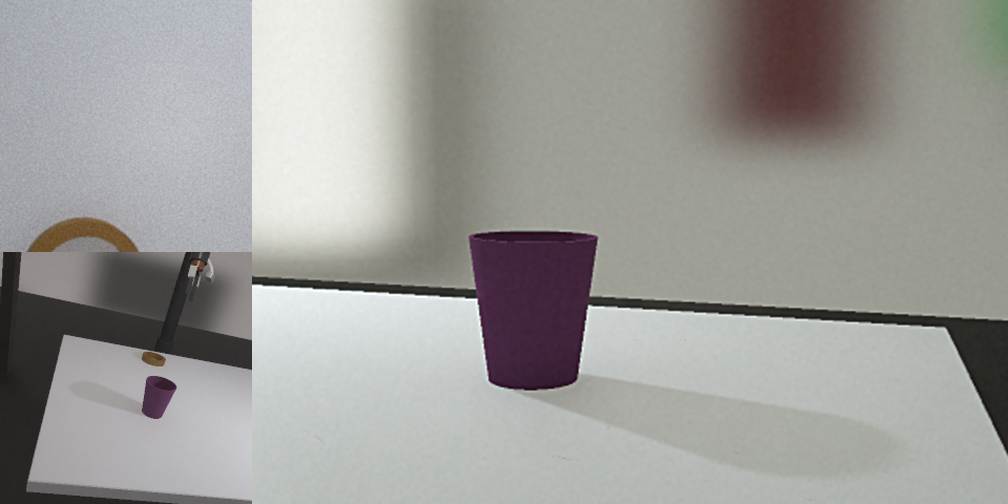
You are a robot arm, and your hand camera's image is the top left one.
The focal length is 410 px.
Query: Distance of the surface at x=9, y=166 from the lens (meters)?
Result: Roughly 0.363 meters from the viewpoint.
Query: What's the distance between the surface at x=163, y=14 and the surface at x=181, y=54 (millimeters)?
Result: Somewhere around 40 millimeters.
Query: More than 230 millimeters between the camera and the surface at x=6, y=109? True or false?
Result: true
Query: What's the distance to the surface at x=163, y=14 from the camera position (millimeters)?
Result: 401 millimeters, roughly.
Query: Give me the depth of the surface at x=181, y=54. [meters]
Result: It's about 0.402 meters away.
